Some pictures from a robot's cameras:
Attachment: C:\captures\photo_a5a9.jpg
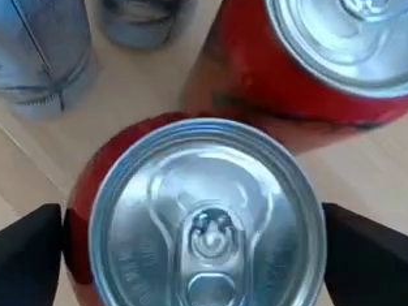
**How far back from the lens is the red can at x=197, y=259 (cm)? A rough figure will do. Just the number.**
9

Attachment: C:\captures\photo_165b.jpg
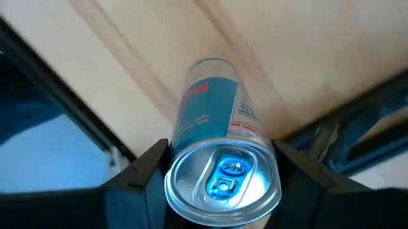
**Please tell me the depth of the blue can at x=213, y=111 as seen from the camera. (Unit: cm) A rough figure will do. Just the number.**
10

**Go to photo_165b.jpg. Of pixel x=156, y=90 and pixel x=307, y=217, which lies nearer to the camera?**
pixel x=307, y=217

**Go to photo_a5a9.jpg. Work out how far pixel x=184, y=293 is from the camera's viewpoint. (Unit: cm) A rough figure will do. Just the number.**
9

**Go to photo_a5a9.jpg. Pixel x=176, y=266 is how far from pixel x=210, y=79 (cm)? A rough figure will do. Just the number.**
9

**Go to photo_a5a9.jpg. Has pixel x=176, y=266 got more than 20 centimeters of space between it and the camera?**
No.

